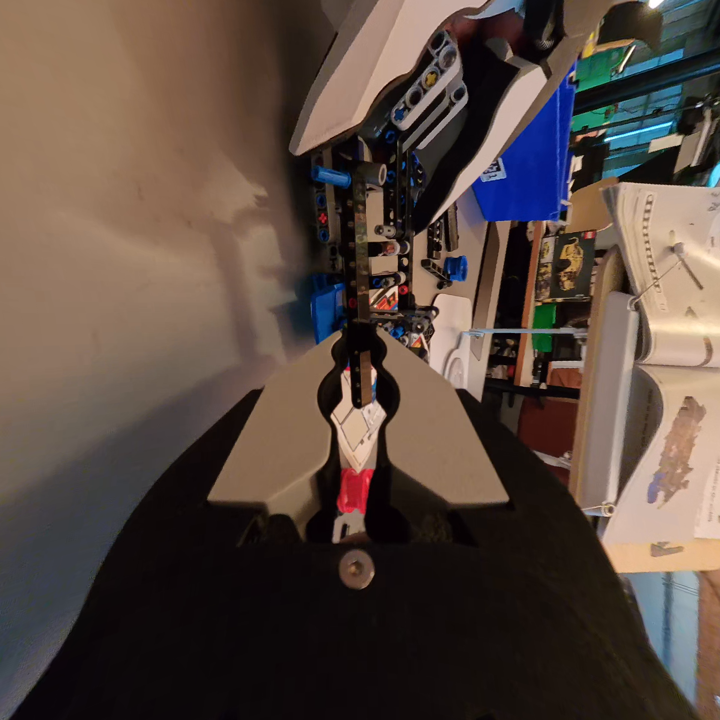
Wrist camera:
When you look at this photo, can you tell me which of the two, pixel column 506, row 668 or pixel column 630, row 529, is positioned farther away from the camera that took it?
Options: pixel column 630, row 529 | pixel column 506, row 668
pixel column 630, row 529

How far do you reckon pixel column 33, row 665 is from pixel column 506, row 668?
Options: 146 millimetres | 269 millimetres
146 millimetres

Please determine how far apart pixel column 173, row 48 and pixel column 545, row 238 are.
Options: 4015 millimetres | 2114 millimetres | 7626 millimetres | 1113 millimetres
2114 millimetres

